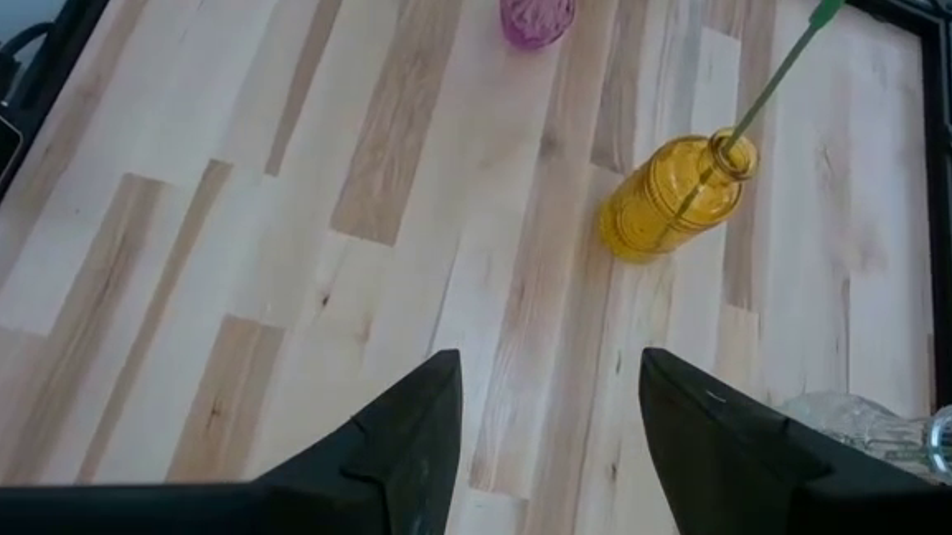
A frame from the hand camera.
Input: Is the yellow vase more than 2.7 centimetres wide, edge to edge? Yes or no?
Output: Yes.
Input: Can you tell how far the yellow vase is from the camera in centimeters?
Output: 33.6 centimetres.
